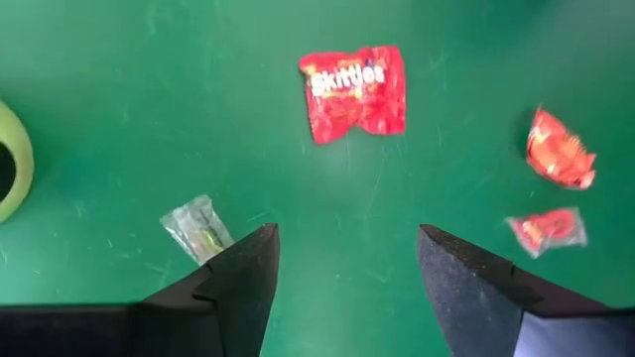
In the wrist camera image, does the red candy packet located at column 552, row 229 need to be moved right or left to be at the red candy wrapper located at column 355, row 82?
left
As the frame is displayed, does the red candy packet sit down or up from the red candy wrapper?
down
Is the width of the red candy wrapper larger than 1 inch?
yep
